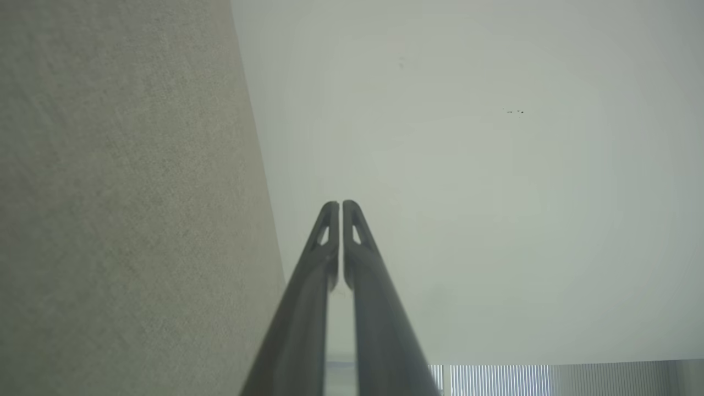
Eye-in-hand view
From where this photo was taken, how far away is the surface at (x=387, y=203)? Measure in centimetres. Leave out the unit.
64.9

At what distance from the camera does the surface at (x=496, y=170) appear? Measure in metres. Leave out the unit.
0.591

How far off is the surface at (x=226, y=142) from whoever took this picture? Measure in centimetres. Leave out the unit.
26.6

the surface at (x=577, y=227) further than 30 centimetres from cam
yes

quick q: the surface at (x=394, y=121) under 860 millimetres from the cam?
yes

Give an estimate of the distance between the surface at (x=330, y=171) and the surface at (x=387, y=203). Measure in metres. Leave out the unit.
0.157

